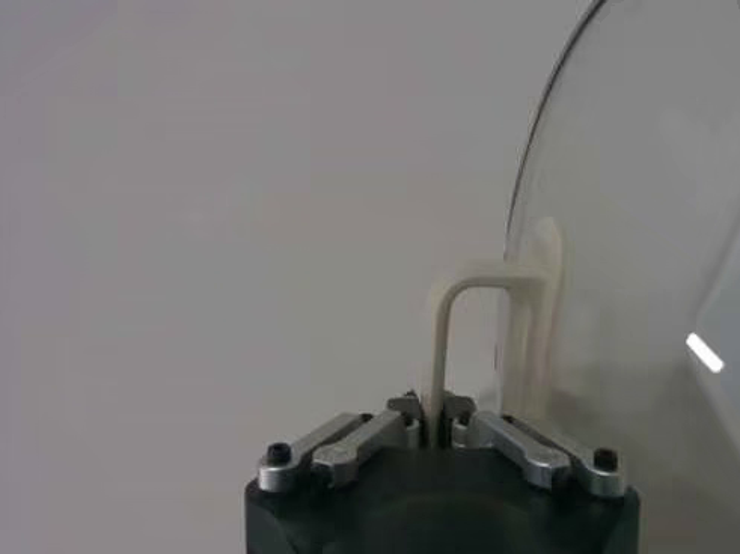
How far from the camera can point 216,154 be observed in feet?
1.826

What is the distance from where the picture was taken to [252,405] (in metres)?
0.695

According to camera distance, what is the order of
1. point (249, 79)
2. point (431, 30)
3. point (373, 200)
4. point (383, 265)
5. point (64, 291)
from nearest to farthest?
point (431, 30) < point (249, 79) < point (373, 200) < point (383, 265) < point (64, 291)

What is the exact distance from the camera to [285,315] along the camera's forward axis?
2.141ft

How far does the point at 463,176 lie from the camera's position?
20.79 inches

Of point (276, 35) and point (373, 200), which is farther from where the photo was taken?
point (373, 200)

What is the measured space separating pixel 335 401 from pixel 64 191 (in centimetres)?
42.1

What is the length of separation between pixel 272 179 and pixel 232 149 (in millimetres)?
51

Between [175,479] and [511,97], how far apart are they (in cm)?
68.3

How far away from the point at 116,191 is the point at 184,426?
32.9cm

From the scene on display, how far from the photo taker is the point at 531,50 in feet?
1.490

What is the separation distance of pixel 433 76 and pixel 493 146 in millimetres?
94

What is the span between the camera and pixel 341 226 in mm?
587

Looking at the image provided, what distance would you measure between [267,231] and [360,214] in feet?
0.381

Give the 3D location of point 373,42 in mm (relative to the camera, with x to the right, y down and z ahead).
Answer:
(4, -225, 476)

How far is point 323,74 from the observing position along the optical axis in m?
0.497

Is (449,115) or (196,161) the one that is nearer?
(449,115)

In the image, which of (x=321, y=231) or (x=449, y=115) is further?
(x=321, y=231)

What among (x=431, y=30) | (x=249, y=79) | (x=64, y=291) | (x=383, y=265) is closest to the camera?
(x=431, y=30)

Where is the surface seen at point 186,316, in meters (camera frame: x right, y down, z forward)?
(-0.233, 0.051, 0.652)

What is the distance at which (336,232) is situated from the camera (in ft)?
1.943

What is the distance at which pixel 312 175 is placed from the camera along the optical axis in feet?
1.823

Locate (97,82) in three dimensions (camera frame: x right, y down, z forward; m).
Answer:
(-0.291, -0.209, 0.553)
